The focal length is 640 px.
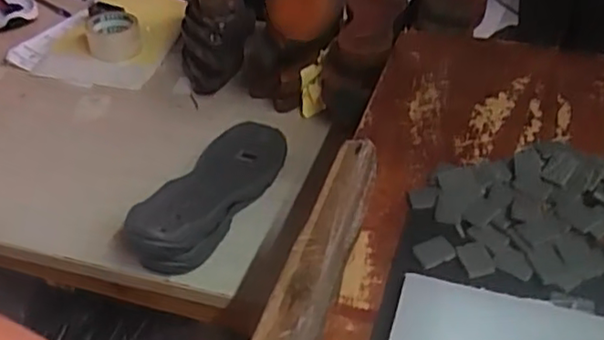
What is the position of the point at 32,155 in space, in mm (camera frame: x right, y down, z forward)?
(-403, -21, 966)

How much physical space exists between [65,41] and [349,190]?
0.85m

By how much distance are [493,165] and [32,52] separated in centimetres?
91.6

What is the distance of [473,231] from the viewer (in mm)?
545

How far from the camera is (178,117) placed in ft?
3.41

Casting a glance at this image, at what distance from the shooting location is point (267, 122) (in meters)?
1.00

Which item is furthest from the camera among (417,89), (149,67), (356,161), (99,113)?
(149,67)

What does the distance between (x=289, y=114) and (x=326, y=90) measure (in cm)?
7.5

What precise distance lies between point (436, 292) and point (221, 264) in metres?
0.36

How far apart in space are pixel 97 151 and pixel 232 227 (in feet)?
0.89

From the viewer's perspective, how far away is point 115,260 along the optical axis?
0.79 m

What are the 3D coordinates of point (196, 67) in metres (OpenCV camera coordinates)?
(-0.177, -0.173, 1.083)

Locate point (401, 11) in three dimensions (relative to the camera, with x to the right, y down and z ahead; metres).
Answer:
(0.161, -0.255, 1.030)

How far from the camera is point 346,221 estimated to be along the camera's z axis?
549 mm

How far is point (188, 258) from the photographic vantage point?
0.76 meters

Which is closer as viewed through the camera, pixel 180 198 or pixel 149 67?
pixel 180 198

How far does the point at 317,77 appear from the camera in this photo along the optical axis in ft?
3.31

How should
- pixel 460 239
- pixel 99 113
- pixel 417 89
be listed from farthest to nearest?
pixel 99 113, pixel 417 89, pixel 460 239

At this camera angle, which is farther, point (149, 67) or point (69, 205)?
point (149, 67)

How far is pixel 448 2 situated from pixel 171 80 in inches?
19.88

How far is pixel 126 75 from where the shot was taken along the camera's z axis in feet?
3.74

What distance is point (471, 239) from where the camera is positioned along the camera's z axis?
1.767 ft

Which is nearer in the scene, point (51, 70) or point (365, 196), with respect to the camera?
point (365, 196)
